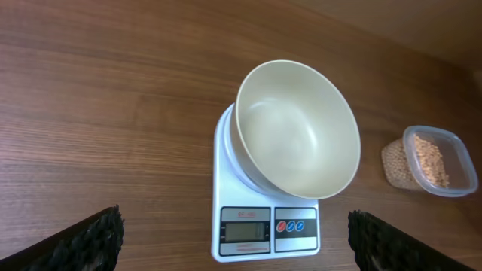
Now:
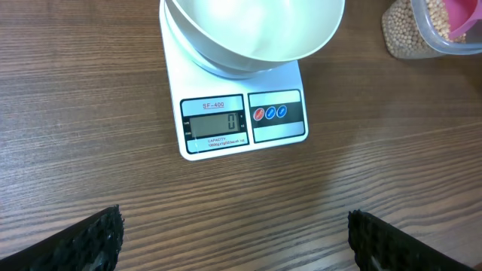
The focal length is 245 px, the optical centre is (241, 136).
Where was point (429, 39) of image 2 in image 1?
[420, 180]
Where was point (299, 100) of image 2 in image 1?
[314, 217]
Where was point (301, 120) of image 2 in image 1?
[315, 236]
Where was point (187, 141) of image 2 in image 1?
[221, 244]
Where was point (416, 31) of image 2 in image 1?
[409, 171]
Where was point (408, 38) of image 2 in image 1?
[403, 174]
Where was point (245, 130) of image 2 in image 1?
[268, 239]
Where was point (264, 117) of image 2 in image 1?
[285, 230]
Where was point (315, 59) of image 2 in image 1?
hidden
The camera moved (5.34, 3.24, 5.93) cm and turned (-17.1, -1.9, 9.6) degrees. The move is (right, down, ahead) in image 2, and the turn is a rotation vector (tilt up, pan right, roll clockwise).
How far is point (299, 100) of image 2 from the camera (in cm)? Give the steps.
In image 1: (314, 217)
Lens distortion: small
Corrected for the turn = (314, 217) rotated by (17.1, 1.9, -9.6) degrees = (326, 129)
Shift in y = 129 - 100 = 29 px
Pixels from centre = 129 - 136 = -7 px
Depth = (focal length * move down - pixels from centre * move ahead) / shift = (245 * 3.24 - (-7) * 5.93) / 29 = (793.8 - (-41.51)) / 29 = 835.31 / 29 = 28.8 cm
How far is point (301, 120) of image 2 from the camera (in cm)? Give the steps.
In image 1: (315, 236)
Lens distortion: small
Corrected for the turn = (315, 236) rotated by (17.1, 1.9, -9.6) degrees = (328, 146)
Shift in x = 328 - 301 = 27 px
Pixels from centre = 328 - 241 = 87 px
Depth = (focal length * move right - pixels from centre * move ahead) / shift = (245 * 5.34 - 87 * 5.93) / 27 = (1308.3 - 515.91) / 27 = 792.39 / 27 = 29.3 cm
